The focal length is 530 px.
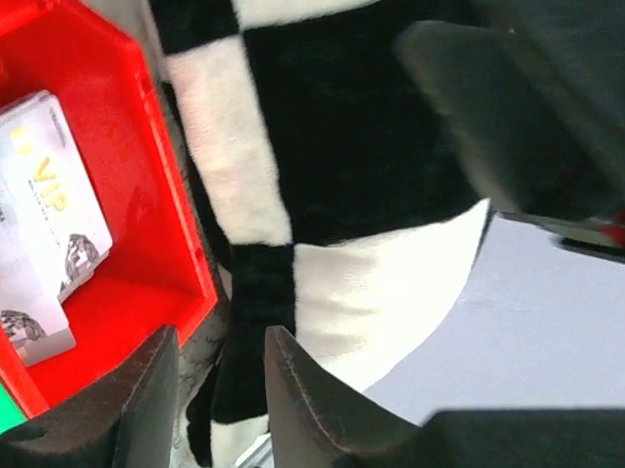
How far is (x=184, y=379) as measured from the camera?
0.383m

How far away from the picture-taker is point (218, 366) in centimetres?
39.6

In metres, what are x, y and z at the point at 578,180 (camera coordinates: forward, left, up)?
(0.208, -0.095, 0.019)

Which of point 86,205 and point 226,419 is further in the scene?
point 226,419

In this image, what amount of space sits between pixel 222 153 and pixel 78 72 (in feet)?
0.323

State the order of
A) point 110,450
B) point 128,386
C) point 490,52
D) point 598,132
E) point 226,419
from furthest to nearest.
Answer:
point 226,419, point 490,52, point 598,132, point 128,386, point 110,450

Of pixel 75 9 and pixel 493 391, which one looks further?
pixel 493 391

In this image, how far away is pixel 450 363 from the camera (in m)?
0.669

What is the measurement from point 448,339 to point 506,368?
0.070 m

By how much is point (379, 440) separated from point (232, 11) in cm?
23.7

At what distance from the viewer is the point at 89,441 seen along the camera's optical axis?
0.201 feet

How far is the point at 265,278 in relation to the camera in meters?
0.377

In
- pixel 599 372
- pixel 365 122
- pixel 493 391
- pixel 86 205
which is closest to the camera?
pixel 86 205

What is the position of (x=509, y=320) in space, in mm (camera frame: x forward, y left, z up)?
(633, -219, -99)

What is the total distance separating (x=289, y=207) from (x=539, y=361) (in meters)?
0.425

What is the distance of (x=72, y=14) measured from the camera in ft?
0.676

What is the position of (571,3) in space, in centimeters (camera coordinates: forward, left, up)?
(14.0, -6.1, 5.5)

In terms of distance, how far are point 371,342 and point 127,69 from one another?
261mm

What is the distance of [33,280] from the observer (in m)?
0.221

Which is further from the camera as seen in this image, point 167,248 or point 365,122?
point 365,122

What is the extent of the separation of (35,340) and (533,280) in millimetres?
532

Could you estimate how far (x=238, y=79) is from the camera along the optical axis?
0.278 meters

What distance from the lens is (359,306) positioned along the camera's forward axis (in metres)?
0.377
